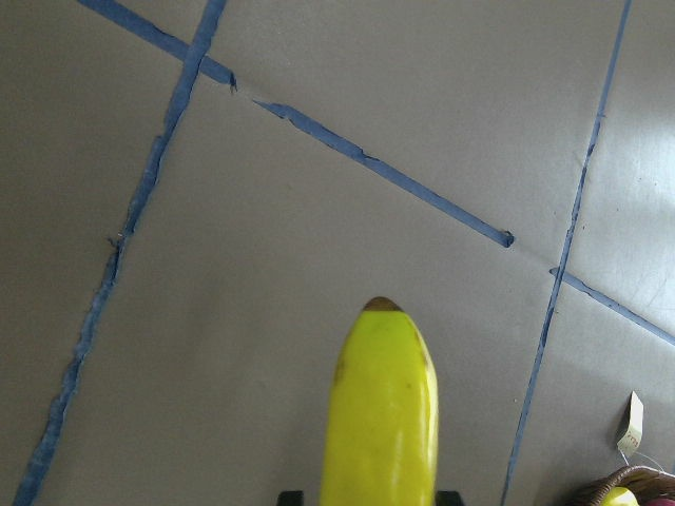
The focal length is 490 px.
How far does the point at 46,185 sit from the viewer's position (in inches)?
9.27

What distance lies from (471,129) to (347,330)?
0.20 metres

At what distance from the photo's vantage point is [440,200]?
0.39 m

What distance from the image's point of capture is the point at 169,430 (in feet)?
0.91

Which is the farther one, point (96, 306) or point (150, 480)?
point (150, 480)

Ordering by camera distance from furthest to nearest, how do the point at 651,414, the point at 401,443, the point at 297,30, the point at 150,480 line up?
the point at 651,414, the point at 297,30, the point at 150,480, the point at 401,443

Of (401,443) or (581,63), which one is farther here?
(581,63)

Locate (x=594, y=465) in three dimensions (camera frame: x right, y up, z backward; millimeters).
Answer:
(292, -239, -557)

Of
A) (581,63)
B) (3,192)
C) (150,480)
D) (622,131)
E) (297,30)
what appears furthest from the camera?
(622,131)

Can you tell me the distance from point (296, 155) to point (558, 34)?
31.6cm

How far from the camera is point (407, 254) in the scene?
373 millimetres

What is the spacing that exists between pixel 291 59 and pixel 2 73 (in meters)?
0.15

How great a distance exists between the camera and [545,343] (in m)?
0.48

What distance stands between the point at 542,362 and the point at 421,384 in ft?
1.27

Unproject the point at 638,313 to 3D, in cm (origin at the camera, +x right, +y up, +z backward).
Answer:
(36.6, -7.1, -59.6)

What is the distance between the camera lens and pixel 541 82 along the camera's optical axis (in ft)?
1.49

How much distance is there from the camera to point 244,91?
0.29 metres

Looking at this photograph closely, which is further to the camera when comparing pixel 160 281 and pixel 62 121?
pixel 160 281

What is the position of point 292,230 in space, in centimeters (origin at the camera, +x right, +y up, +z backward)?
(-2.9, 1.6, -31.5)

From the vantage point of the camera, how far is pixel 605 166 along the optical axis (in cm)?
52.9

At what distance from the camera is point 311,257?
325 millimetres

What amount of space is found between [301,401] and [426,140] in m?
0.21
